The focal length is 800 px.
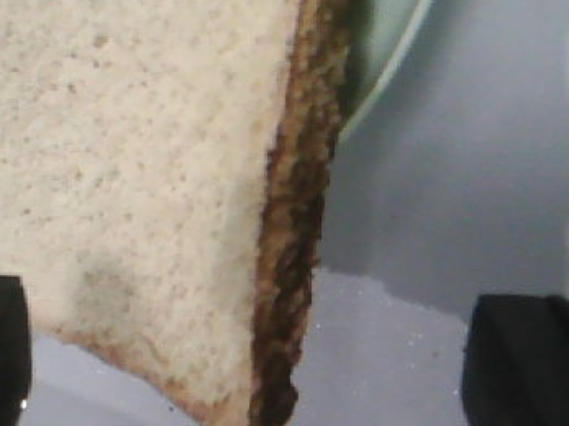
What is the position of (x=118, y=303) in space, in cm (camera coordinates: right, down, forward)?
(-3.2, 1.7, 15.4)

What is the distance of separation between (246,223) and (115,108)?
1.50 inches

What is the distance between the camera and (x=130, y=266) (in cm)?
15.1

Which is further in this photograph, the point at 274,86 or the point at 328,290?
the point at 328,290

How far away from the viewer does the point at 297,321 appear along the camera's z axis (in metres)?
0.141

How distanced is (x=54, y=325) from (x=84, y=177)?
3.2 centimetres

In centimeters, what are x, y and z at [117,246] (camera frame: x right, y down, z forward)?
(-3.2, 0.6, 15.3)

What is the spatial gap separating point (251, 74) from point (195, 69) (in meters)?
0.013

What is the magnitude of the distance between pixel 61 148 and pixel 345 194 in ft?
0.195

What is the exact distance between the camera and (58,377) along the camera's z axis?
0.240 m

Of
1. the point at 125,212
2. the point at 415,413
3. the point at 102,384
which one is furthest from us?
the point at 102,384

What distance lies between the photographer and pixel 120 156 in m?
0.152

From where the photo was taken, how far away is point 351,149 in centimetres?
16.6

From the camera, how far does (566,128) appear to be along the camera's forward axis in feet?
0.466

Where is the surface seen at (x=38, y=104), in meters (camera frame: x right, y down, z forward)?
(-0.051, -0.023, 0.164)

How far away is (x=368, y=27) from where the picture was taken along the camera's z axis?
14.4 cm

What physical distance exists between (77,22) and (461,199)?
83 millimetres

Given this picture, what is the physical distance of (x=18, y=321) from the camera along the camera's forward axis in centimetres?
10.0

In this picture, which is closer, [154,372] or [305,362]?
[154,372]

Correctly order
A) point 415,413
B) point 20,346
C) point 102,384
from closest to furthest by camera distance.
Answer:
point 20,346 → point 415,413 → point 102,384

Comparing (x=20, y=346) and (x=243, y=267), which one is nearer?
(x=20, y=346)

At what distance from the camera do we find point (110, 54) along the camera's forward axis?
15.2 centimetres
